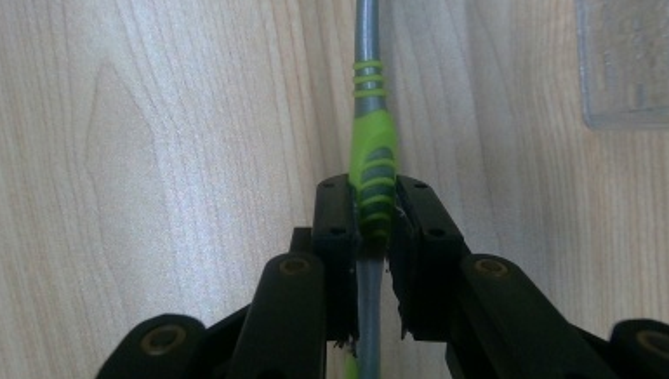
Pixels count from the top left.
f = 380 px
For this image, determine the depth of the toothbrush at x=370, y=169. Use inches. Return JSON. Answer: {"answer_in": 3.7}
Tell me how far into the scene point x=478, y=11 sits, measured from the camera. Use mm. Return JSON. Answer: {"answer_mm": 124}
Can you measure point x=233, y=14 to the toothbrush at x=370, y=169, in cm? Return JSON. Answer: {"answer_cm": 6.9}
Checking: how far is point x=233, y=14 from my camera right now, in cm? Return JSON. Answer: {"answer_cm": 11.9}
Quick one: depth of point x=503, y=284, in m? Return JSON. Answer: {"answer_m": 0.068}
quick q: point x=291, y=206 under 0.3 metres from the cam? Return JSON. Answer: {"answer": true}
